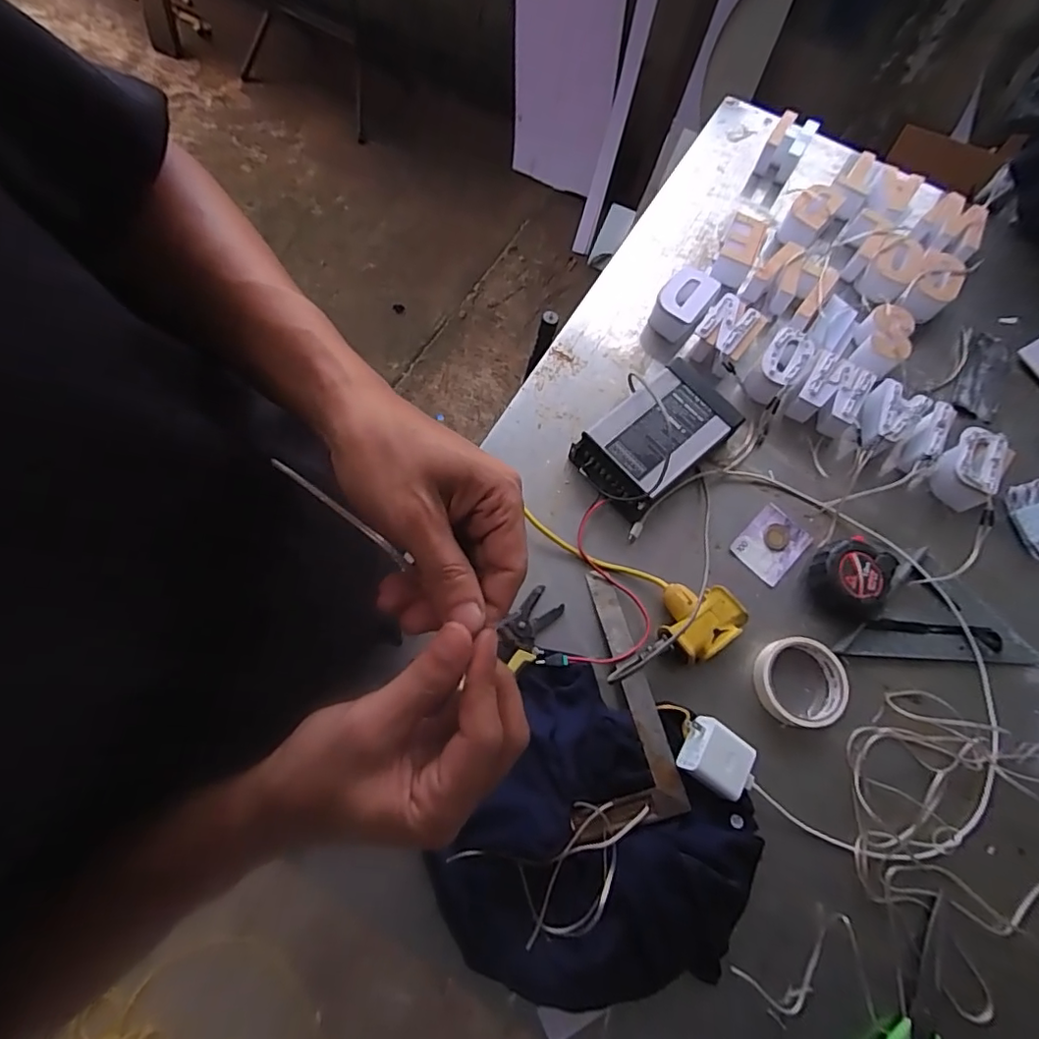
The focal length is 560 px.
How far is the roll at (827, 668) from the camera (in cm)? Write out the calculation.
Opposite edges: (752, 683), (849, 683)
Physical size ≈ 10.2 cm
Apparent size = 849 − 752 = 97 px
Distance from the camera = focal length × physical size ÷ apparent size = 560 × 10.2 ÷ 97 = 58.9 cm
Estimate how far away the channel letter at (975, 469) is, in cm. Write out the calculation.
Opposite edges: (1004, 435), (942, 503)
Physical size ≈ 11.2 cm
Apparent size = √((1004 − 942)² + (503 − 435)²) = 92 px
Distance from the camera = focal length × physical size ÷ apparent size = 560 × 11.2 ÷ 92 = 68.2 cm
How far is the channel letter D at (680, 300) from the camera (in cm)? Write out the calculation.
Opposite edges: (705, 272), (659, 336)
Physical size ≈ 10.3 cm
Apparent size = √((705 − 659)² + (336 − 272)²) = 79 px
Distance from the camera = focal length × physical size ÷ apparent size = 560 × 10.3 ÷ 79 = 73.0 cm
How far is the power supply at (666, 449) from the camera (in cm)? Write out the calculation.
Opposite edges: (596, 489), (711, 383)
Physical size ≈ 18.4 cm
Apparent size = √((711 − 596)² + (489 − 383)²) = 156 px
Distance from the camera = focal length × physical size ÷ apparent size = 560 × 18.4 ÷ 156 = 66.1 cm
